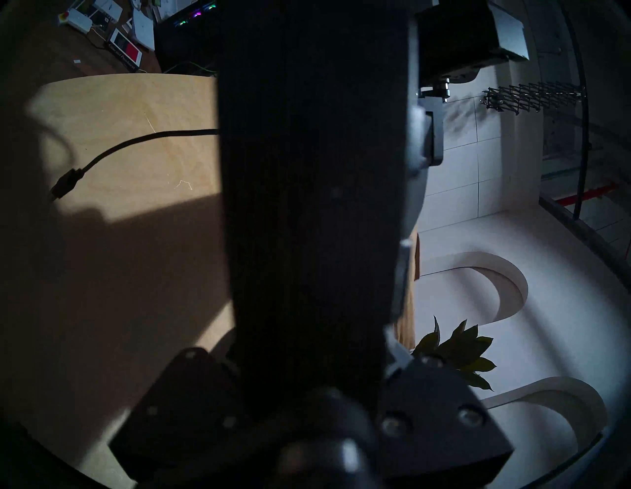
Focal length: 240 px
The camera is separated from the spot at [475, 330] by 45.6 inches.
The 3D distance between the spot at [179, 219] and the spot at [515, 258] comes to 96.7 inches.
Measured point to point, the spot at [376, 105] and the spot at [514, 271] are 95.9 inches apart.
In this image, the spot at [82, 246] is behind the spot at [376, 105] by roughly 4.5 inches.
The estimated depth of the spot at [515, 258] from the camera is 72.3 inches.
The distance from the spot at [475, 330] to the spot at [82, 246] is 59.6 inches.
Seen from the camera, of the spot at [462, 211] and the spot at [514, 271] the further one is the spot at [462, 211].
